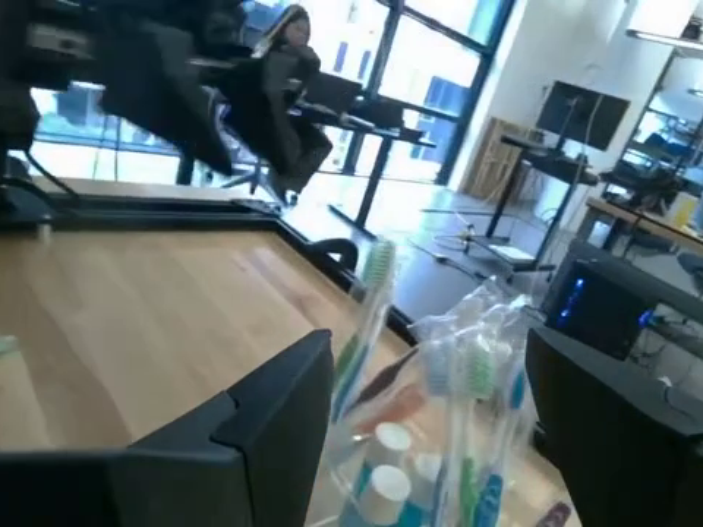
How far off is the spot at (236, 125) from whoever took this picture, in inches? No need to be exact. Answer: 12 in
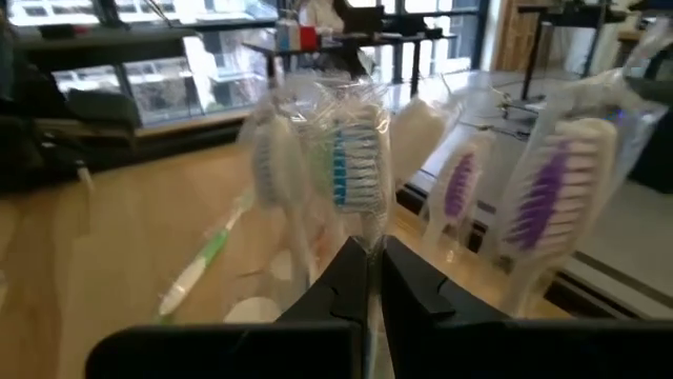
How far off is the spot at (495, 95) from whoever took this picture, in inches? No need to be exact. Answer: 142 in
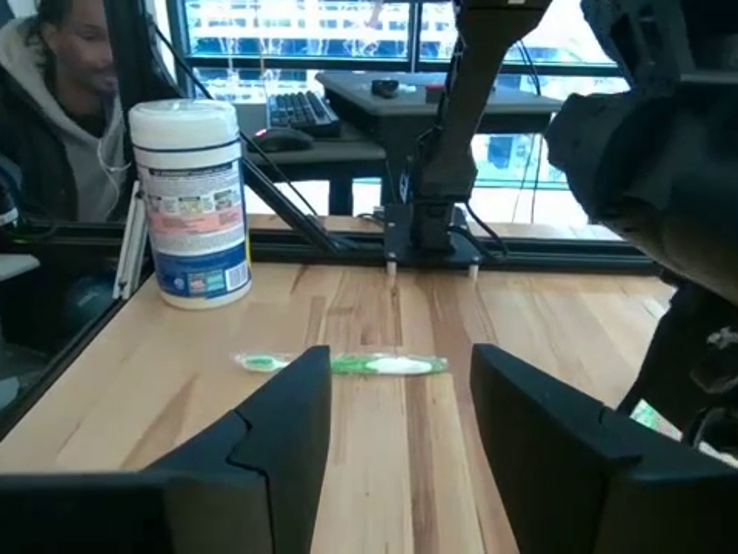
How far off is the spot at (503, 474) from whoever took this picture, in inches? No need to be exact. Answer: 3 in
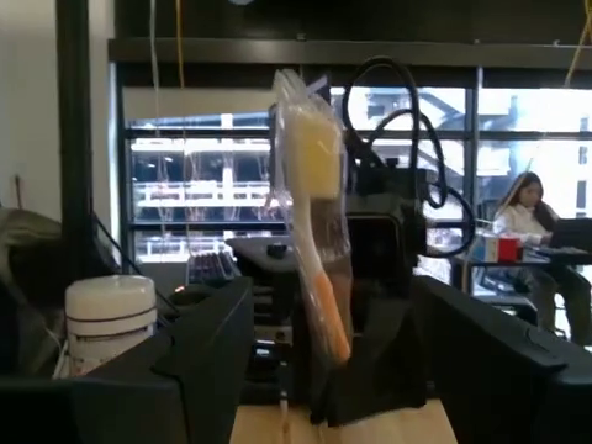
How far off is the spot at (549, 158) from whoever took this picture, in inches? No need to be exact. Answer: 135 in
